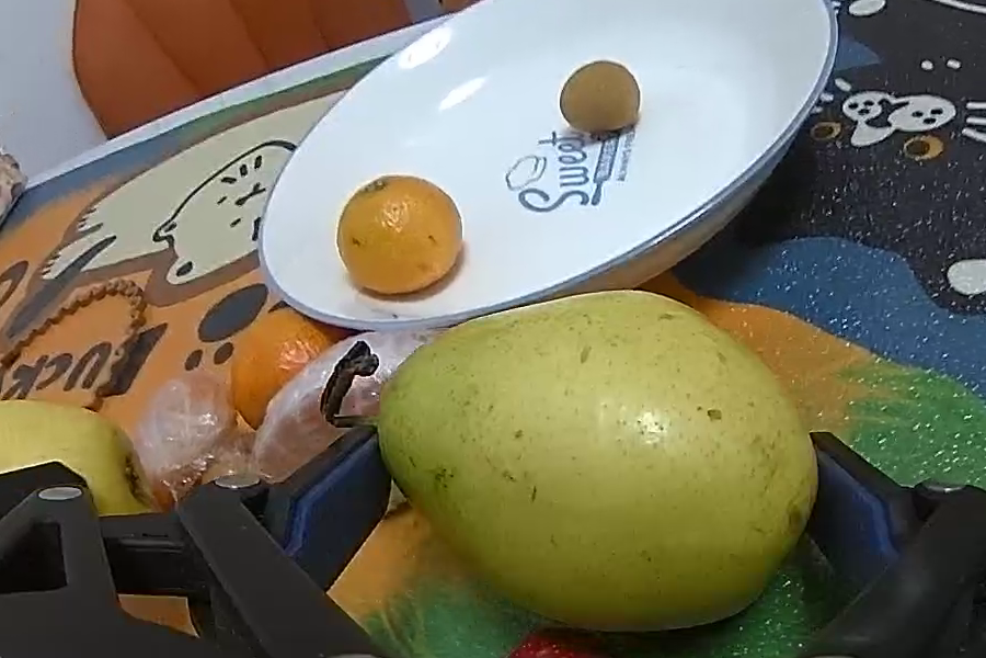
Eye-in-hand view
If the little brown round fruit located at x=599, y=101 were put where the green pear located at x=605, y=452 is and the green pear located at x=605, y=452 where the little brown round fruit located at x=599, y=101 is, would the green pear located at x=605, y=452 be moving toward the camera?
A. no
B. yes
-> A. no
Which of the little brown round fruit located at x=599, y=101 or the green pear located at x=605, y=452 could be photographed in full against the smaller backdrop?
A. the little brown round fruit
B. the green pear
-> A. the little brown round fruit
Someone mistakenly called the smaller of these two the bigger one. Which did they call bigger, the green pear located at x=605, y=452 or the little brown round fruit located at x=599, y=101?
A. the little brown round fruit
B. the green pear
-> A. the little brown round fruit
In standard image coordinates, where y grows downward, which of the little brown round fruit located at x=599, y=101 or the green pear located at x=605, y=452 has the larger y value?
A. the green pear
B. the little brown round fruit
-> A. the green pear
